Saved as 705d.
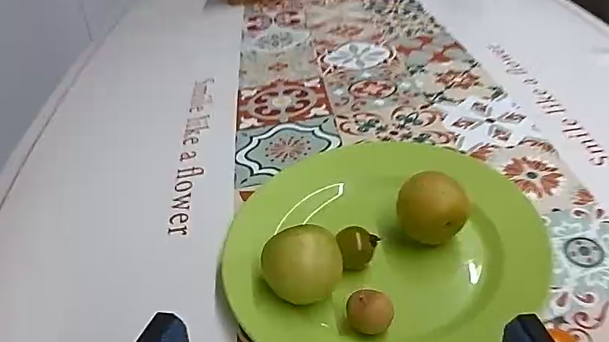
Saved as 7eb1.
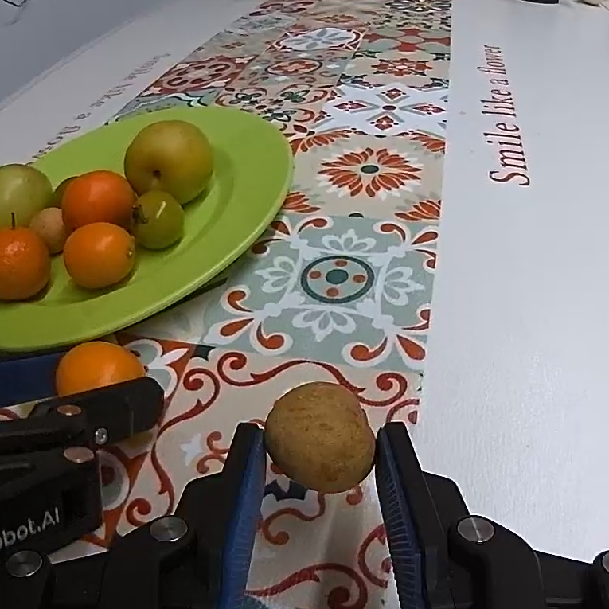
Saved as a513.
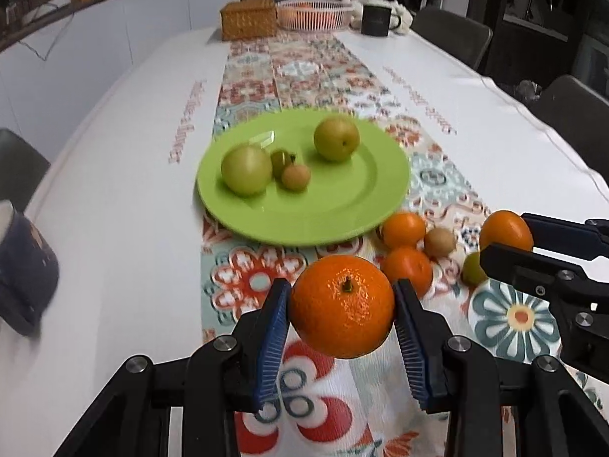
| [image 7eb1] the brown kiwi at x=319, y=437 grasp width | 2.4 centimetres |
